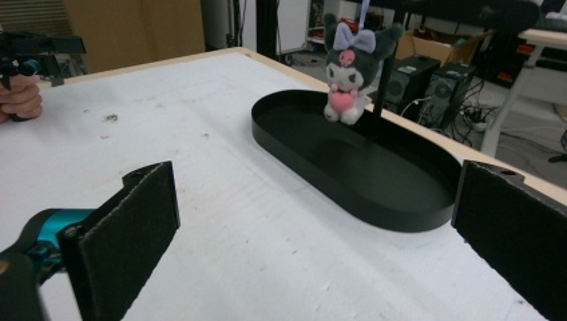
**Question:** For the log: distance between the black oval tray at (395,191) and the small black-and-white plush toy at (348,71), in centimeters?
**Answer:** 15.0 cm.

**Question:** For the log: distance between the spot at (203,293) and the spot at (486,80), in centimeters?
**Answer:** 294.4 cm.

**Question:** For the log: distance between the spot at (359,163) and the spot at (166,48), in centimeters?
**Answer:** 181.9 cm.

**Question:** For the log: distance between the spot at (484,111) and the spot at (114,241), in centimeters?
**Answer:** 221.2 cm.

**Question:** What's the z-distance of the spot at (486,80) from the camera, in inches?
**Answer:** 96.1 in.

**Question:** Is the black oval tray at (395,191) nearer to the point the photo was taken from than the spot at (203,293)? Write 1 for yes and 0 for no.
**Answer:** 0

